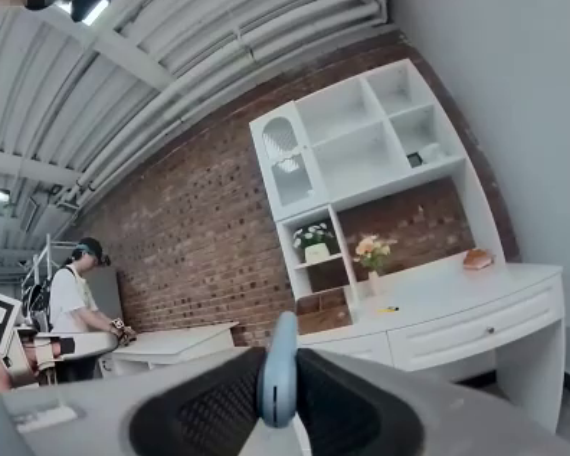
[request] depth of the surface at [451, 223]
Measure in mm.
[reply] 1084
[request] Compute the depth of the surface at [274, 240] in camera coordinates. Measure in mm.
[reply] 1466
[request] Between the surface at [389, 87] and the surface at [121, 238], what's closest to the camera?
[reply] surface at [389, 87]
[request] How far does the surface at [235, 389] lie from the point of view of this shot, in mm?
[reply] 72
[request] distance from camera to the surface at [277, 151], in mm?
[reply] 1169
